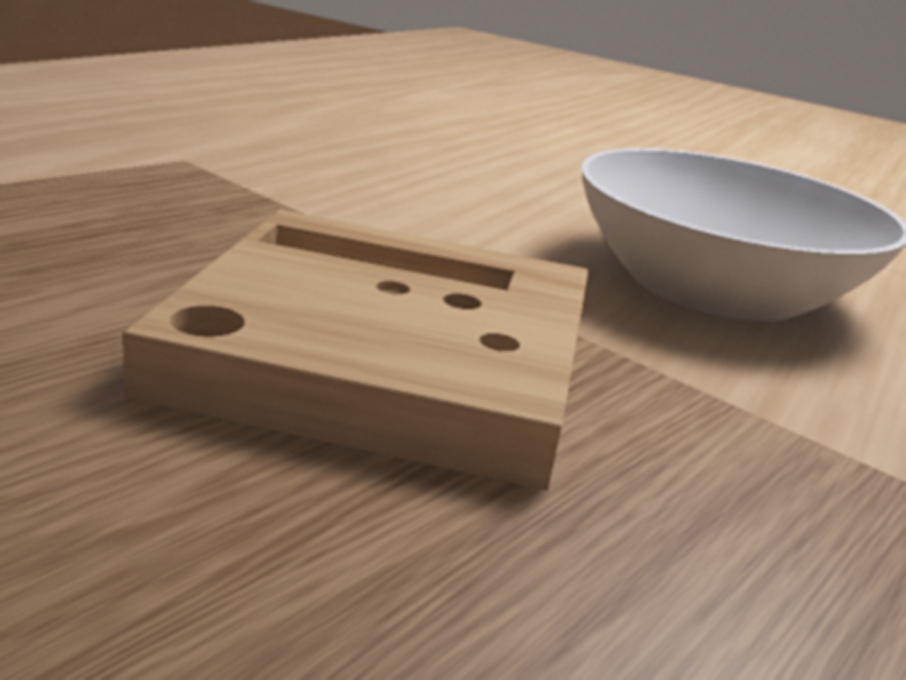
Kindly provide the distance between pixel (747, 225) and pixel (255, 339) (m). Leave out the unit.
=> 0.28
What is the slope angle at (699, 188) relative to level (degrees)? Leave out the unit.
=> 58
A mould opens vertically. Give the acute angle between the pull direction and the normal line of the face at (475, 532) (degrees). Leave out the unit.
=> 0
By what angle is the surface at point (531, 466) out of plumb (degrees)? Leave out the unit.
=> 0
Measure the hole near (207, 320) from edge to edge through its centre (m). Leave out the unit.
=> 0.02
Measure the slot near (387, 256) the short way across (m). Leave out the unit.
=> 0.02
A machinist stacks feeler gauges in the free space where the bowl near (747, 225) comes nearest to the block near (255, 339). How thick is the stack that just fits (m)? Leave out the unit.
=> 0.03
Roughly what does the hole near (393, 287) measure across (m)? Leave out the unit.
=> 0.01
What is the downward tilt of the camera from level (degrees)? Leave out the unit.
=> 25
